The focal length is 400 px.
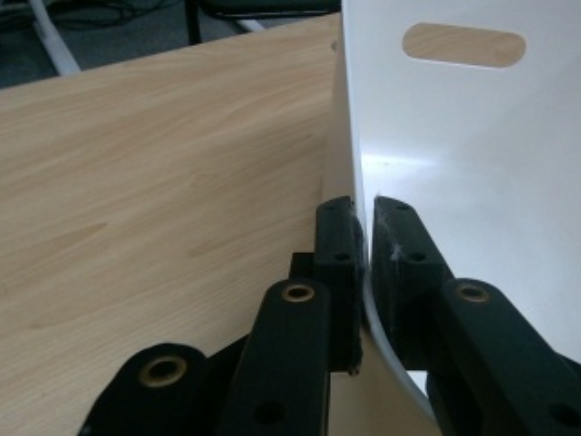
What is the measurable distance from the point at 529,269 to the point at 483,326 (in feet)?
0.730

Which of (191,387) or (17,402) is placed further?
(17,402)

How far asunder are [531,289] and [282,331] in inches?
9.07

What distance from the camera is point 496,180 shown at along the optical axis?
0.292 m

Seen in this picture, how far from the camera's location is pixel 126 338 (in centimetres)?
22.3

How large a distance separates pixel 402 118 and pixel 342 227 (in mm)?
219

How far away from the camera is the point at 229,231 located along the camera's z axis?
0.273m

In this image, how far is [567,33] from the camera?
234mm

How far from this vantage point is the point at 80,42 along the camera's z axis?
5.322 ft

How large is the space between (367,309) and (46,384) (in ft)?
0.648

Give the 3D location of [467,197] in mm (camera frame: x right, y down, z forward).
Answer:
(132, -16, 283)

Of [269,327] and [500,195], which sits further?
[500,195]

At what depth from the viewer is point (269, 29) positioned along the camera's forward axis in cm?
47.4

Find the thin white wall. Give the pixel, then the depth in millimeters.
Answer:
(529, 182), 281 millimeters

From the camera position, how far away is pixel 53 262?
255 millimetres

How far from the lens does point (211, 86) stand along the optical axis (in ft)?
1.273

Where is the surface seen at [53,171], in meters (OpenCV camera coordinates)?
(-0.174, -0.034, 0.306)

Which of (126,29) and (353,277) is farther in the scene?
(126,29)
